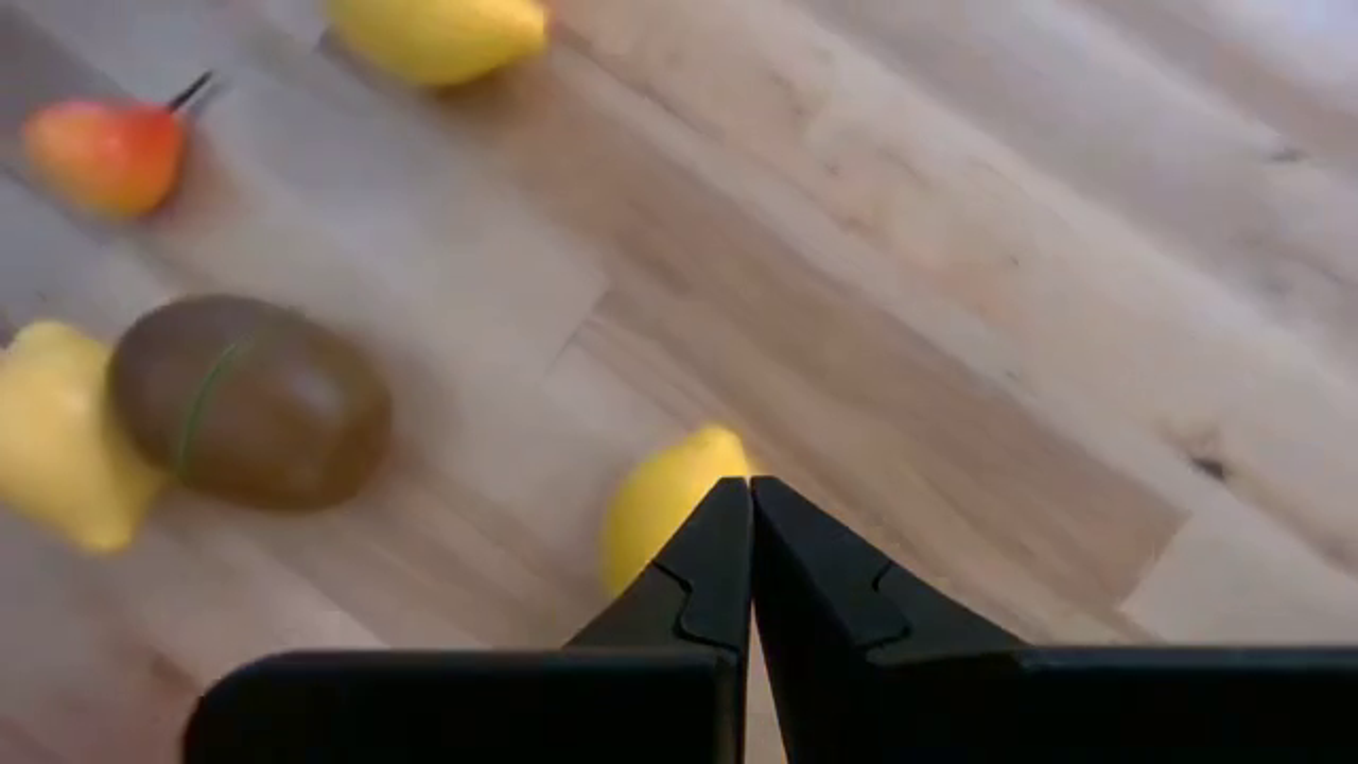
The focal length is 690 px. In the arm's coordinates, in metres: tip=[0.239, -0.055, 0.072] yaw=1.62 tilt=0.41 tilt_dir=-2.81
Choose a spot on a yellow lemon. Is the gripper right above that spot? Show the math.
Yellow lemon: pixel (81, 484)
Spot straight below the gripper: (768, 459)
Gap right in the picture ≈ -0.174 m
Gap up in the picture ≈ -0.005 m
Picture right, in the arm's axes = (cos(yaw), sin(yaw)) = (cos(1.62), sin(1.62)) = (-0.049, 0.999)
Picture up, in the arm's axes = (-sin(yaw), cos(yaw)) = (-0.999, -0.049)
Move = gap right × picture right + gap up × picture up = -0.174 × (-0.049, 0.999) + (-0.005) × (-0.999, -0.049) = (0.014, -0.174) m
New position = tip + move = (0.239, -0.055) + (0.014, -0.174) = (0.253, -0.229) m
Length of the move = √(0.014² + (-0.174)²) = 0.175 m
Lined up (within 0.02 m)? 0.175 ≥ 0.02, so no
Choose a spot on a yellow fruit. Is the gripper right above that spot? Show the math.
Yellow fruit: pixel (663, 491)
Spot straight below the gripper: (768, 459)
Gap right in the picture ≈ -0.025 m
Gap up in the picture ≈ -0.006 m
Picture right, in the arm's axes = (cos(yaw), sin(yaw)) = (cos(1.62), sin(1.62)) = (-0.049, 0.999)
Picture up, in the arm's axes = (-sin(yaw), cos(yaw)) = (-0.999, -0.049)
Move = gap right × picture right + gap up × picture up = -0.025 × (-0.049, 0.999) + (-0.006) × (-0.999, -0.049) = (0.007, -0.025) m
New position = tip + move = (0.239, -0.055) + (0.007, -0.025) = (0.246, -0.080) m
Length of the move = √(0.007² + (-0.025)²) = 0.026 m
Lined up (within 0.02 m)? 0.026 ≥ 0.02, so no
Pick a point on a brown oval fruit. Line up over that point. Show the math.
Brown oval fruit: pixel (251, 400)
Spot straight below the gripper: (768, 459)
Gap right in the picture ≈ -0.120 m
Gap up in the picture ≈ 0.016 m
Picture right, in the arm's axes = (cos(yaw), sin(yaw)) = (cos(1.62), sin(1.62)) = (-0.049, 0.999)
Picture up, in the arm's axes = (-sin(yaw), cos(yaw)) = (-0.999, -0.049)
Move = gap right × picture right + gap up × picture up = -0.120 × (-0.049, 0.999) + 0.016 × (-0.999, -0.049) = (-0.010, -0.121) m
New position = tip + move = (0.239, -0.055) + (-0.010, -0.121) = (0.229, -0.176) m
Length of the move = √((-0.010)² + (-0.121)²) = 0.121 m
Lined up to begin with (within 0.02 m)? 0.121 ≥ 0.02, so no
